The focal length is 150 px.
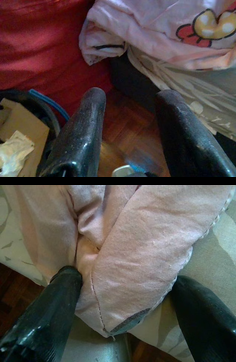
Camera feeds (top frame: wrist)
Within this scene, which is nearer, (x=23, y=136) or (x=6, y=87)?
(x=6, y=87)

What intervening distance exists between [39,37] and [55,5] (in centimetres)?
6.8

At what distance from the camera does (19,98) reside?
33.7 cm

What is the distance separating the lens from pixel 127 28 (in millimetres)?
286

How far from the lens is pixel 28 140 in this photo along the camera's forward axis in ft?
1.26

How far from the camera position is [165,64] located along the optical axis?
0.32 metres

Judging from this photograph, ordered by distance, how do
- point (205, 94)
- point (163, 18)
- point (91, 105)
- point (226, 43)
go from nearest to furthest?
point (91, 105) → point (226, 43) → point (163, 18) → point (205, 94)

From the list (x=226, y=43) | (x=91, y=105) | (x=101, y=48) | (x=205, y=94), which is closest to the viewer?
(x=91, y=105)

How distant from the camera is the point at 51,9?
0.26 metres

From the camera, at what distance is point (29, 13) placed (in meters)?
0.23

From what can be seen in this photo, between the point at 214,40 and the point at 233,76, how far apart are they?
0.256 ft

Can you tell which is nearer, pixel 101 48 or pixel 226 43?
pixel 226 43

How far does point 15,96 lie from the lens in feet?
1.10

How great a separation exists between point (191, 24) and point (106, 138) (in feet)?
1.57

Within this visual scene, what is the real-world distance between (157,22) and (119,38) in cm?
11.6

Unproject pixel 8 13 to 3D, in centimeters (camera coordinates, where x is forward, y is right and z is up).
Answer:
(21.1, -15.6, 10.7)

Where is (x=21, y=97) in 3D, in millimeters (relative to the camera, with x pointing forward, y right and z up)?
(336, -222, -21)

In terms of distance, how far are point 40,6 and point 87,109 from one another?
0.808 ft

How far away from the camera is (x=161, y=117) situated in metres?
0.09

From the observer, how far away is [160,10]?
25.5 cm

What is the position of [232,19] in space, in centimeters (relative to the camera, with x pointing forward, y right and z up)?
(20.2, 15.8, 9.4)

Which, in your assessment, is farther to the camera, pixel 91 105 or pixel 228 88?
pixel 228 88

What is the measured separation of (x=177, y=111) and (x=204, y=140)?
0.02m
